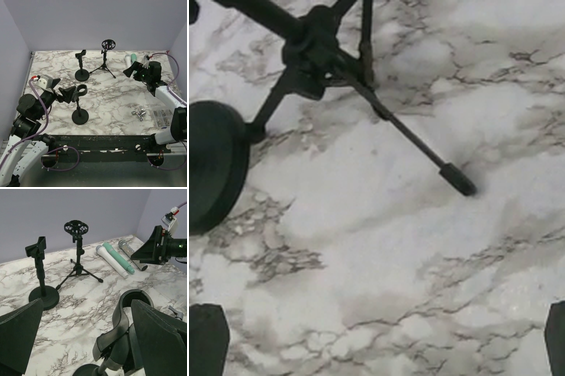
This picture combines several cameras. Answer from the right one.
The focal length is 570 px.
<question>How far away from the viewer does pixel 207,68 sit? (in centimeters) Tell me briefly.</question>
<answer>In camera coordinates, pixel 207,68 has a depth of 50.6 centimeters.</answer>
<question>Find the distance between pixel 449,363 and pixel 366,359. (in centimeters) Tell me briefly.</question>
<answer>Pixel 366,359 lies at a distance from pixel 449,363 of about 5.7 centimeters.</answer>
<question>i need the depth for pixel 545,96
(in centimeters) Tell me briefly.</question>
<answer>From where the picture was taken, pixel 545,96 is about 31.3 centimeters away.</answer>
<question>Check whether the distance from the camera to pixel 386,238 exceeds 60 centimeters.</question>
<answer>no</answer>
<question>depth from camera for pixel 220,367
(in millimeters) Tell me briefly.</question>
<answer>Seen from the camera, pixel 220,367 lies at a depth of 144 millimeters.</answer>
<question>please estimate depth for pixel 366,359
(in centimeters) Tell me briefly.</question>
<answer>The z-distance from the camera to pixel 366,359 is 33.9 centimeters.</answer>
